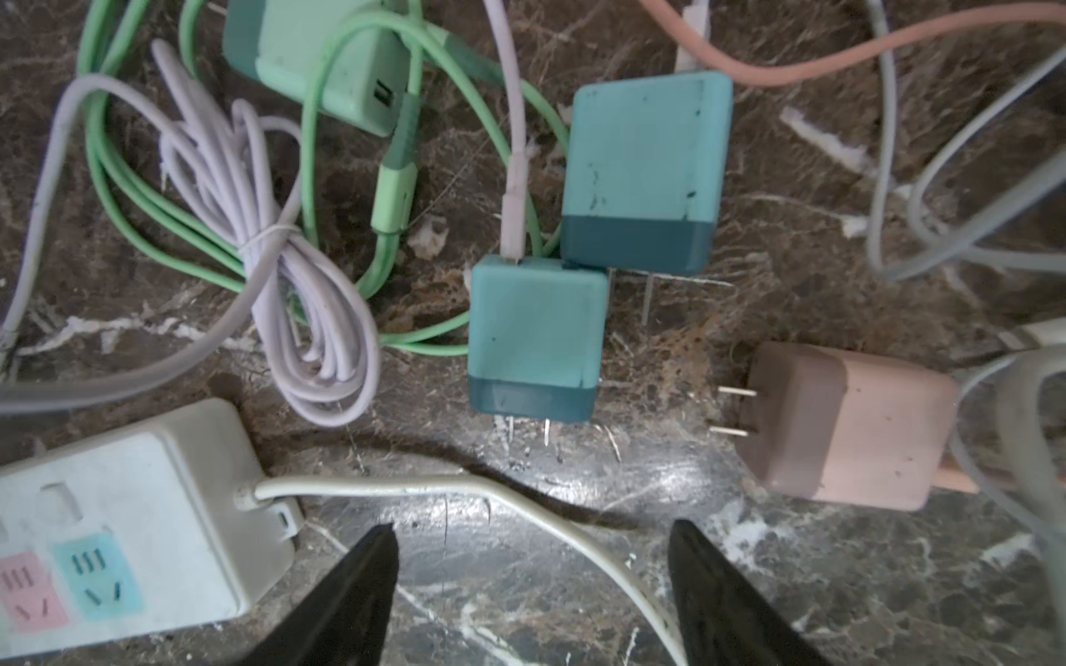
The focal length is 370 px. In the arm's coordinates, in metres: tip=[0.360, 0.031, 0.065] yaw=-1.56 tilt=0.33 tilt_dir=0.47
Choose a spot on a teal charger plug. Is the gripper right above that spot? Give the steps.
Teal charger plug: at (649, 132)
Spot straight below the gripper: (548, 441)
Gap right in the image ≈ 0.027 m
Gap up in the image ≈ 0.095 m
Image right, in the arm's axes = (cos(yaw), sin(yaw)) = (cos(-1.56), sin(-1.56)) = (0.011, -1.000)
Image up, in the arm's axes = (-sin(yaw), cos(yaw)) = (1.000, 0.011)
Move = gap right * image right + gap up * image up = 0.027 * (0.011, -1.000) + 0.095 * (1.000, 0.011) = (0.095, -0.026) m
New position = tip + move = (0.360, 0.031) + (0.095, -0.026) = (0.455, 0.005) m
Distance to move = sqrt(0.095^2 + (-0.026)^2) = 0.098 m
Lined up (within 0.02 m)? 0.098 >= 0.02, so no
